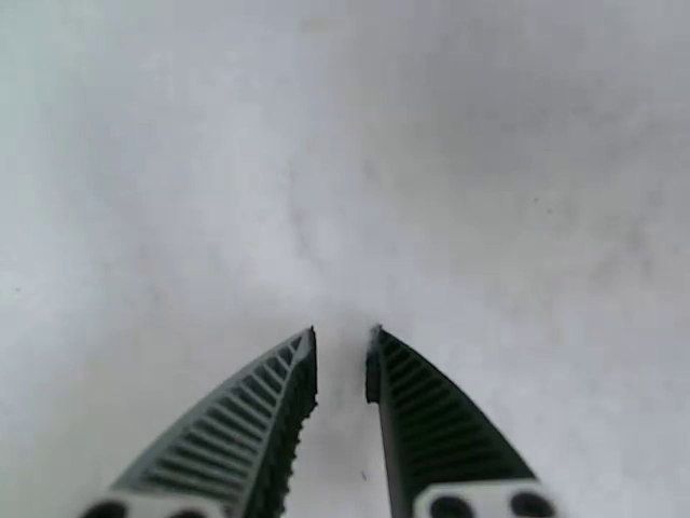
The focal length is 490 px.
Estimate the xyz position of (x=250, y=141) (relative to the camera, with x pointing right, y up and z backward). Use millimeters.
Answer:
(-27, 34, -140)

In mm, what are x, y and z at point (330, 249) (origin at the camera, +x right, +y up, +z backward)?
(-4, 3, -135)

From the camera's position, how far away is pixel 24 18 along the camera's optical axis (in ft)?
0.526

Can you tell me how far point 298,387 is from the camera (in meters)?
0.110

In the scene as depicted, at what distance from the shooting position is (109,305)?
153 mm

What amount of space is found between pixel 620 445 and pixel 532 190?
6.5 cm

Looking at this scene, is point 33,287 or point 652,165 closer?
point 652,165

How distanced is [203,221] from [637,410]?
12.5 cm

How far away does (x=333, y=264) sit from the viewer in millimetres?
135

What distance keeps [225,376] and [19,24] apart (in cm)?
13.6

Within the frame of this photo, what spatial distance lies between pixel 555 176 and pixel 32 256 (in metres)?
0.160

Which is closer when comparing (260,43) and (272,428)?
(272,428)

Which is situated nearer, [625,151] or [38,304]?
[625,151]

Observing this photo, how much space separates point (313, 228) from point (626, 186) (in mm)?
79

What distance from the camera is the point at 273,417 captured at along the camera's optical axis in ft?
0.319

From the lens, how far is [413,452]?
3.53 inches

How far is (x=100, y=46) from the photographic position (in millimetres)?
153

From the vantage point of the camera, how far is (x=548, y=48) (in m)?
0.120

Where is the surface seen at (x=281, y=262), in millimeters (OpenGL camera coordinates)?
(-18, -1, -139)

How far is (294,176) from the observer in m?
0.137

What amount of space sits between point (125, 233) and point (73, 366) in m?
0.047
